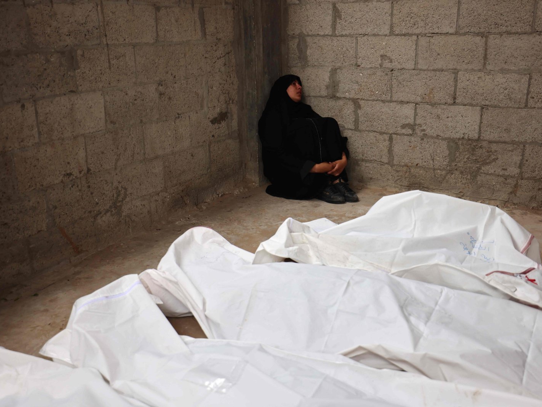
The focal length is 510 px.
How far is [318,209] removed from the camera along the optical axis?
3916 mm

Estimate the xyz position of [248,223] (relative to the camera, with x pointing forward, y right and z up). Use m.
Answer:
(3.67, -0.16, -0.14)

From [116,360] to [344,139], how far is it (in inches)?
122

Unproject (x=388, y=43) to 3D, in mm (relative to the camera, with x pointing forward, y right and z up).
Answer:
(4061, 939, 1278)

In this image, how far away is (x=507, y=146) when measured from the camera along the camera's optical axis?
12.5 ft

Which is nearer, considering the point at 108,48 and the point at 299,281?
the point at 299,281

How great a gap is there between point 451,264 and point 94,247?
7.04 ft

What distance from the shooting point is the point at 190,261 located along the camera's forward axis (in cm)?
238

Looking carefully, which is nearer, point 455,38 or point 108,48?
point 108,48

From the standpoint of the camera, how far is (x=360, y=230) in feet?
8.27

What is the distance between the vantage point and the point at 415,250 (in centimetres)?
230

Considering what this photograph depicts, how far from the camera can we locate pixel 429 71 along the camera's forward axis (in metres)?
3.96

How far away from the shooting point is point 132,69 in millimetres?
3293

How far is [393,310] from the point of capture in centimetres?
175

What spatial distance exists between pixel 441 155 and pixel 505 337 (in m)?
2.67

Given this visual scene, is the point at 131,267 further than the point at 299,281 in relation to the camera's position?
Yes

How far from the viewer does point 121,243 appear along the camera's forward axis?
3.33 m

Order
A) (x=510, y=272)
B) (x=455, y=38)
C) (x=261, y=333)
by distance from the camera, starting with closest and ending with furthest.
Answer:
1. (x=261, y=333)
2. (x=510, y=272)
3. (x=455, y=38)

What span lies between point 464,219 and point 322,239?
27.4 inches

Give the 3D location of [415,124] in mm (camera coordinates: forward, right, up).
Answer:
(4118, 1176, 638)

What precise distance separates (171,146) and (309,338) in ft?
7.61

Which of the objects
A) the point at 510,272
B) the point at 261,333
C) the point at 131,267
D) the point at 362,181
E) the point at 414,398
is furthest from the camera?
the point at 362,181

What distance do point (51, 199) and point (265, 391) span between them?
6.53 feet
